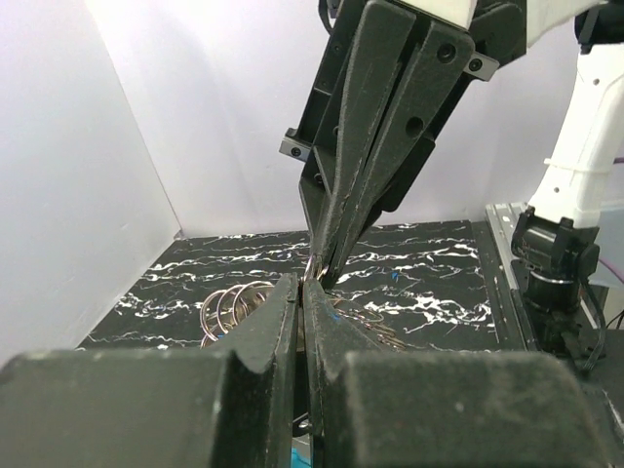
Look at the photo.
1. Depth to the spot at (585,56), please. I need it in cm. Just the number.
40.4
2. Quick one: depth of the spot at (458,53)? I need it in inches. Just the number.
6.2
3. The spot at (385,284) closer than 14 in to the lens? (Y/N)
N
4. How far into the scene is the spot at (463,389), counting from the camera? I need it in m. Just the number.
0.032
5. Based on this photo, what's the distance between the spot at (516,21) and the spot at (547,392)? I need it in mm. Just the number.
189
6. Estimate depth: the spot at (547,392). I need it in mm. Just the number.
32
